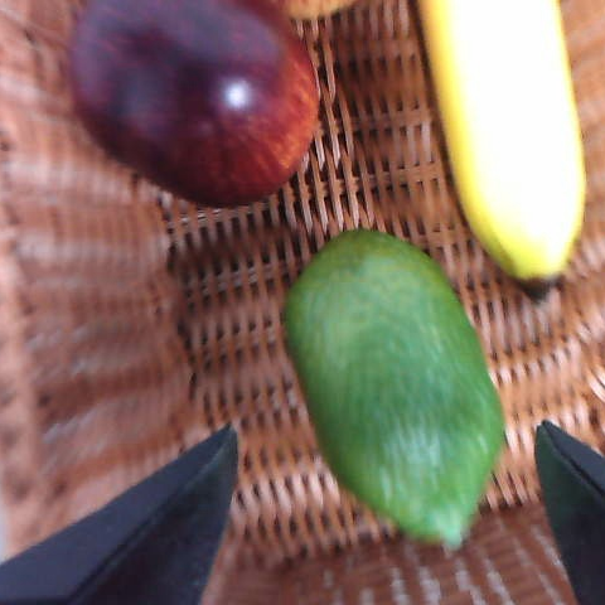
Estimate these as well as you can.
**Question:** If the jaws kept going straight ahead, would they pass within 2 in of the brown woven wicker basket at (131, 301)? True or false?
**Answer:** False

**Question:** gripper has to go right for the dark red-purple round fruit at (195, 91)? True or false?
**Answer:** False

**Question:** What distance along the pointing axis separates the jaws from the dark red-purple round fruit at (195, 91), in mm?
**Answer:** 43

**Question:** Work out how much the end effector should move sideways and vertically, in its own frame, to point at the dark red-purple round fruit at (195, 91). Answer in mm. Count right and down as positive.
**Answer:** [-47, -70]

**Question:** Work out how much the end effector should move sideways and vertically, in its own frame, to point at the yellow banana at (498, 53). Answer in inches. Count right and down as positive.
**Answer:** [+1.2, -3.2]

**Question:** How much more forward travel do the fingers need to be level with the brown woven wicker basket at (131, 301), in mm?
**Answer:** 59

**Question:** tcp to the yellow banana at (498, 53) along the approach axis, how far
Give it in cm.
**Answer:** 7.7

